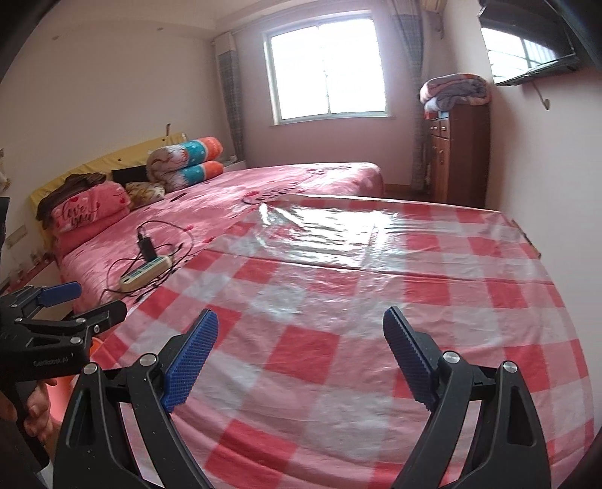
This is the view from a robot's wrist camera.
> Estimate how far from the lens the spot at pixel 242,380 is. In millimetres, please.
176 mm
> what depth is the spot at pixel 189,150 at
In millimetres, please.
1715 mm
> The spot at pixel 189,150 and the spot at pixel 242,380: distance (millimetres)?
2054 mm
